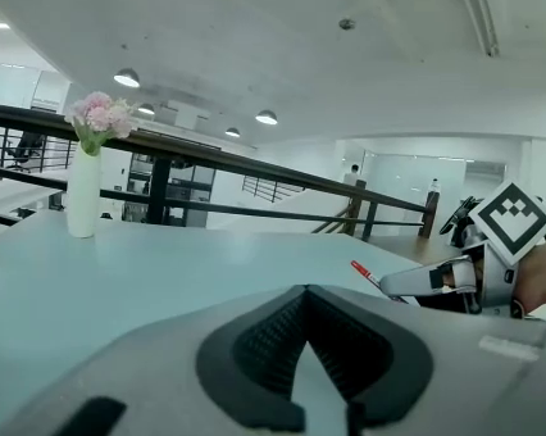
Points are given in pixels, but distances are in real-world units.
[INFO] the point at (186, 296) / the point at (335, 64) distance: 4.58 metres
[INFO] lens-to-point at (354, 127) distance: 3.43 metres
[INFO] depth reading for the point at (186, 296): 0.33 metres
[INFO] more distant of the point at (240, 18) / the point at (244, 80): The point at (244, 80)
[INFO] sensor-to-point at (163, 50) distance: 3.26 metres
[INFO] the point at (335, 64) z distance from camera: 3.16 metres
[INFO] range to the point at (478, 178): 3.15 metres
[INFO] dist the point at (244, 80) to the point at (163, 50): 2.15 metres
